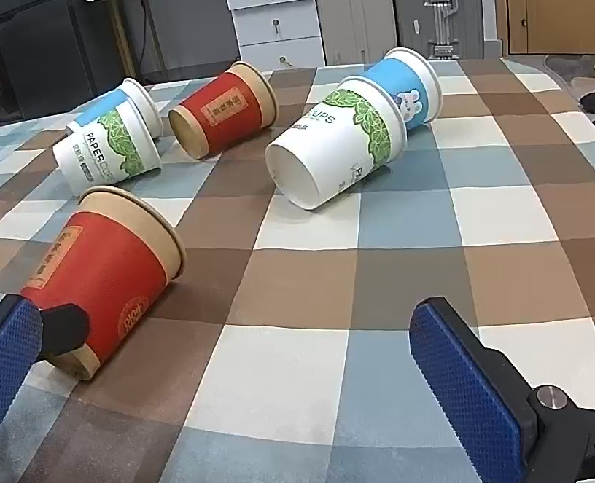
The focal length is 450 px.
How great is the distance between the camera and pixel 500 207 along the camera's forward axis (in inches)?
10.88

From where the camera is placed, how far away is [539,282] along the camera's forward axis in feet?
0.718

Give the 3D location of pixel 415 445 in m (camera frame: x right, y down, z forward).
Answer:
(0.050, 0.083, 0.163)

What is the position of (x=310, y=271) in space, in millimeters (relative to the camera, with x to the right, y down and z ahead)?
(8, 17, 259)

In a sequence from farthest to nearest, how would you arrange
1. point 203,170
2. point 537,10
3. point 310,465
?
1. point 537,10
2. point 203,170
3. point 310,465

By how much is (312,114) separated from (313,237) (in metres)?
0.083

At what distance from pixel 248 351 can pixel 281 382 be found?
2.6 centimetres

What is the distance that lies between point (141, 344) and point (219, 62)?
222.3 centimetres

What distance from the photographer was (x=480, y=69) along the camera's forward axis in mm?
513

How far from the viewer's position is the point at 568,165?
301 mm

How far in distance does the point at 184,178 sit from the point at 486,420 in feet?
1.114

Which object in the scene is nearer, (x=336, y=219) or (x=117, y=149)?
(x=336, y=219)

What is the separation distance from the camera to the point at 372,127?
0.291 metres

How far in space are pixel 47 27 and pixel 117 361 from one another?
2.078 m

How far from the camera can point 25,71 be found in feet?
5.929

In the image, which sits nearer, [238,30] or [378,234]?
[378,234]

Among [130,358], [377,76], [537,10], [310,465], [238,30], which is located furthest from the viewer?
[537,10]

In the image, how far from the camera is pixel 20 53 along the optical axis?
1.745m

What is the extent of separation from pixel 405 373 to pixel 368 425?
31 millimetres

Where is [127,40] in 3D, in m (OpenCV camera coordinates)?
(-0.869, -1.043, 2.034)

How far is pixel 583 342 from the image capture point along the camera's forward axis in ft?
0.594

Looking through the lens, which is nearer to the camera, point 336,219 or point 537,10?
point 336,219

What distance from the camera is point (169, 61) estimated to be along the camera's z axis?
2.210 metres
